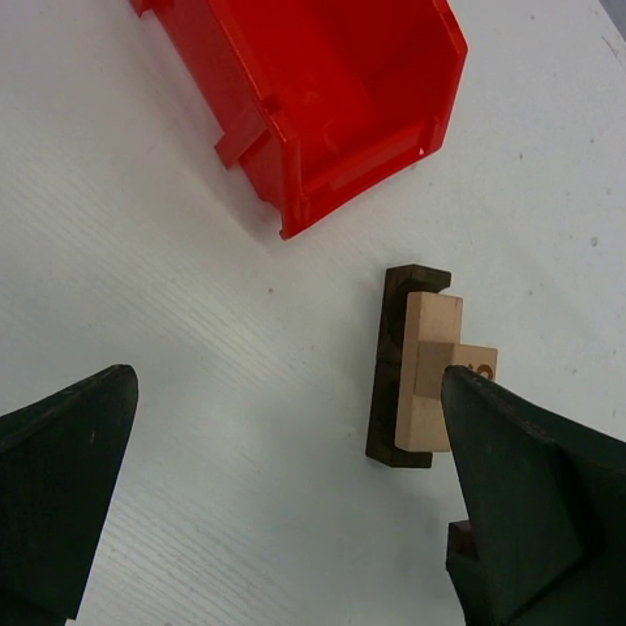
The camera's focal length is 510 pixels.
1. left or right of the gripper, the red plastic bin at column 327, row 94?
right
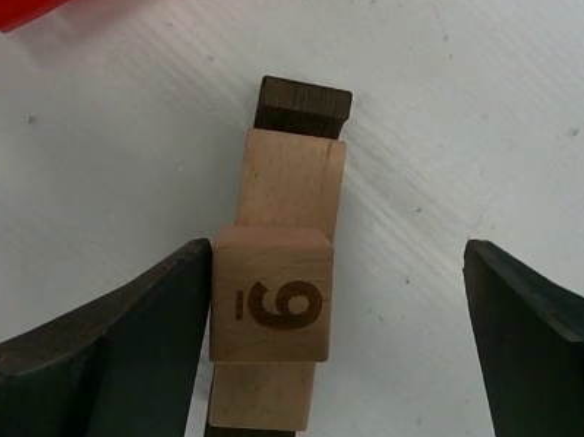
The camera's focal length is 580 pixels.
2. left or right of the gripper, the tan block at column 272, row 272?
left
